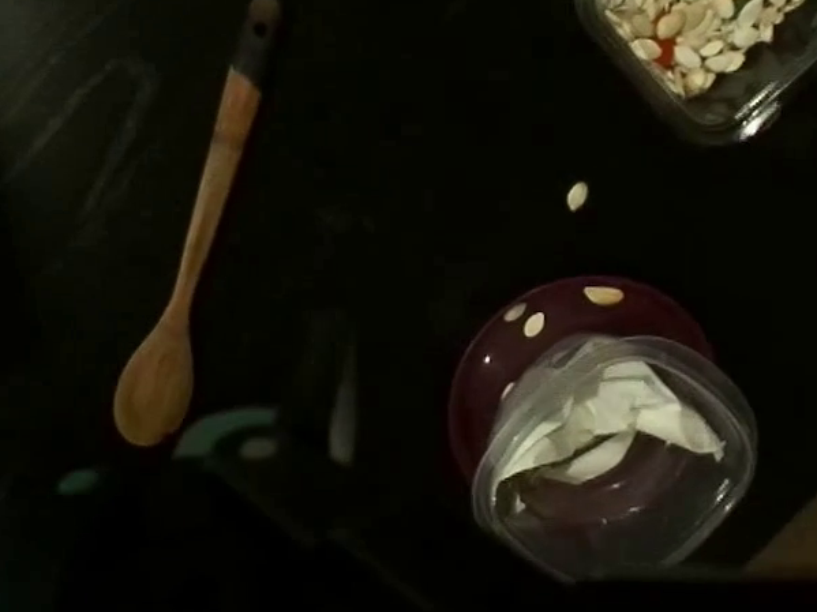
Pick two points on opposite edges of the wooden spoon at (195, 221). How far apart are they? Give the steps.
Physical size: about 29.5 cm
Edge pixels: (140, 444), (251, 2)
Size in pixels = sqrt((251 - 140)^2 + (444 - 2)^2) = 456 px
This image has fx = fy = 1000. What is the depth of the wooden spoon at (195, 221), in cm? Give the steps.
Depth = focal length * physical size / size in pixels = 1000 * 29.5 / 456 = 64.7 cm
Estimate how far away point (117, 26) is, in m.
0.577
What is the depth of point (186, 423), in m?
0.663
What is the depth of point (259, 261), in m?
0.633
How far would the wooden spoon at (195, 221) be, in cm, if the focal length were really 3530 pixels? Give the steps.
Depth = focal length * physical size / size in pixels = 3530 * 29.5 / 456 = 228.4 cm
